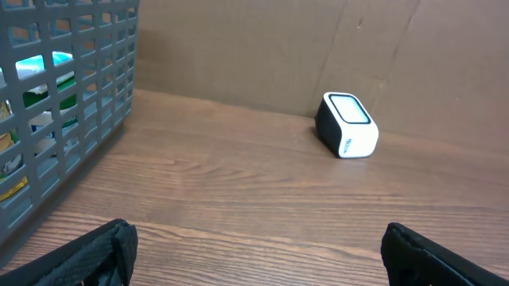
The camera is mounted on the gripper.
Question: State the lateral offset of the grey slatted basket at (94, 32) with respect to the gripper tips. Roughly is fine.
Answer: Left 16cm

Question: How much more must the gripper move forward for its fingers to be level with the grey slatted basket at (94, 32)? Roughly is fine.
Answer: 21cm

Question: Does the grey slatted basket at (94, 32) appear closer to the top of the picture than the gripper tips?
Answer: Yes

